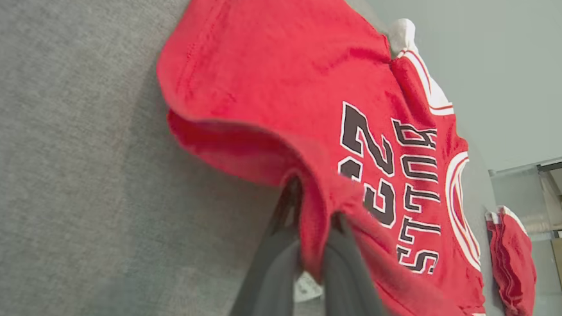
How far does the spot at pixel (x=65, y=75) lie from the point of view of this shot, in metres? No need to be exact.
It's roughly 0.14 m from the lens.
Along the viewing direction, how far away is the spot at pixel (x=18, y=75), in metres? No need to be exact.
The spot at pixel (x=18, y=75) sits about 0.13 m away.
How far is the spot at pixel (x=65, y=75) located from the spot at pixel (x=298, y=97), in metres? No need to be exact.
Roughly 0.14 m in a straight line.
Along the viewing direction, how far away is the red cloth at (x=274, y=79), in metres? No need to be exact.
I'd say 0.22 m.
